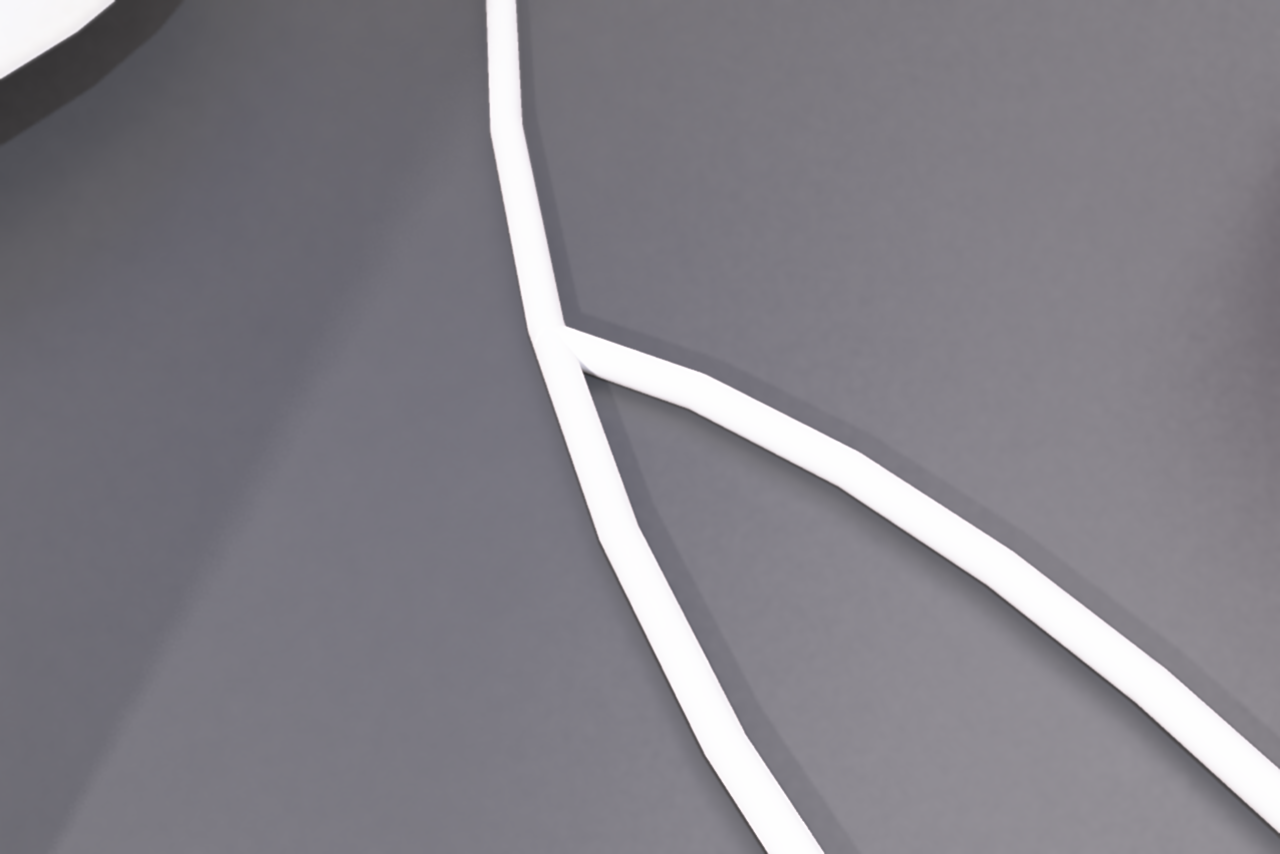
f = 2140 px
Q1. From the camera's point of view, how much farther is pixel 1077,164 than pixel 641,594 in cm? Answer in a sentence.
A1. The distance from the camera to pixel 1077,164 minus the distance to pixel 641,594 comes out to 7.2 cm.

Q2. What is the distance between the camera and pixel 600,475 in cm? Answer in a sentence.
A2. The estimated depth of pixel 600,475 from the camera is 28.0 cm.

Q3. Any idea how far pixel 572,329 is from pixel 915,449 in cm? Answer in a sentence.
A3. Pixel 572,329 and pixel 915,449 are 5.2 cm apart.

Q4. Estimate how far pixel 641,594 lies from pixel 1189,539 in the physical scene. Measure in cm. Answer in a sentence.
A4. The vector from pixel 1189,539 to pixel 641,594 has a length of 7.1 cm.

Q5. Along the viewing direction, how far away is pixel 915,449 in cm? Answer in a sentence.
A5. From the viewpoint of this photo, pixel 915,449 is 28.9 cm away.

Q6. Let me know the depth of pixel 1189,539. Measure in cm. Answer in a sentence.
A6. Seen from the camera, pixel 1189,539 lies at a depth of 27.5 cm.

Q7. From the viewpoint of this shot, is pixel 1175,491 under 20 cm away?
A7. No.

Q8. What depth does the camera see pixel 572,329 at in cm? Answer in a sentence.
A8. Measured from the camera, pixel 572,329 is 30.4 cm away.

